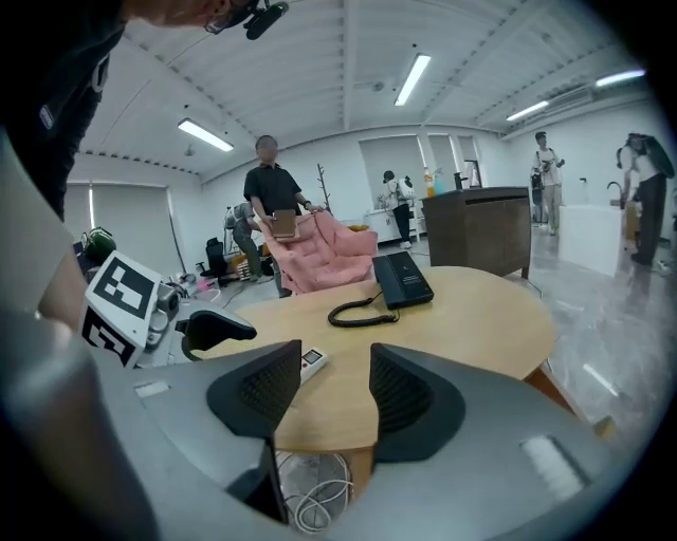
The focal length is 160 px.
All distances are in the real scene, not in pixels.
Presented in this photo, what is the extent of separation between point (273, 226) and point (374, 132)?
3.599m

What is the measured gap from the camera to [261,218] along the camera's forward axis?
1.126 metres

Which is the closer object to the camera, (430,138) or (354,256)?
(354,256)

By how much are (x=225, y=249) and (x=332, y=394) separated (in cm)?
417.9

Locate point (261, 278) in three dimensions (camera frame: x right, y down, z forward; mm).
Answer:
(-1441, 258, 2943)

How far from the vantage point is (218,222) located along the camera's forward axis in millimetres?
3346

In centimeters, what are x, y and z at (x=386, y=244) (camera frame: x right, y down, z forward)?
(108.0, -44.0, 331.1)

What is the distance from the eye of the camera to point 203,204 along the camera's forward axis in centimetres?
319.2

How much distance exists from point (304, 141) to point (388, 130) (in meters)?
1.968

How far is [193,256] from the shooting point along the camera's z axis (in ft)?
9.382

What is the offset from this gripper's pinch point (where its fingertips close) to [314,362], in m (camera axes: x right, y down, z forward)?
(-0.028, 0.109, 0.134)

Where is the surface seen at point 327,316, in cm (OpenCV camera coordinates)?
(-2.3, 13.7, 41.4)

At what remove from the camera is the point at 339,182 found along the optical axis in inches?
126.23

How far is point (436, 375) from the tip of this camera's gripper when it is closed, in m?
0.072

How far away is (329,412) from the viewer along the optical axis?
0.167 metres

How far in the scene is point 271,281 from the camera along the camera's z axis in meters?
2.572

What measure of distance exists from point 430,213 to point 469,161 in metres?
4.183

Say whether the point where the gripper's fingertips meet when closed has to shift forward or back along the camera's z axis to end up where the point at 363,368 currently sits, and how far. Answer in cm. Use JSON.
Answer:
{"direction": "forward", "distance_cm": 12.5}

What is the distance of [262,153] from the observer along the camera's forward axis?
1141 millimetres

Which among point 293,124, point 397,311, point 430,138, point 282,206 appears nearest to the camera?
point 397,311

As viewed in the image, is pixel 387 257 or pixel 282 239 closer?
pixel 387 257

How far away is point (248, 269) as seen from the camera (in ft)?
10.247

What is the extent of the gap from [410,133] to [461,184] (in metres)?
3.190

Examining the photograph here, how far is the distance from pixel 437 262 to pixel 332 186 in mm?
2791

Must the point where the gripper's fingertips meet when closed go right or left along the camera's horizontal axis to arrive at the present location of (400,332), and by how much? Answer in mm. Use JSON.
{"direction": "right", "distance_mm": 135}

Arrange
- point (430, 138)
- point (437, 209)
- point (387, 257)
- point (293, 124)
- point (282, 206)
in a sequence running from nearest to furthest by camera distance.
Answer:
1. point (387, 257)
2. point (437, 209)
3. point (282, 206)
4. point (293, 124)
5. point (430, 138)
